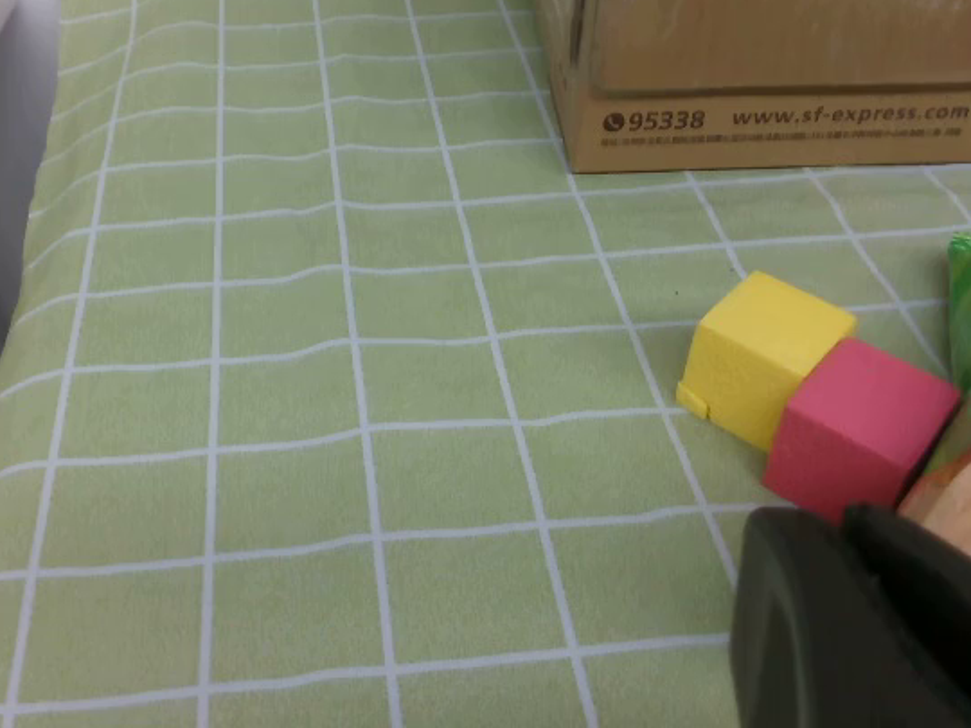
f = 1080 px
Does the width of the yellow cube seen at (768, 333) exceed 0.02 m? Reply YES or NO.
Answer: YES
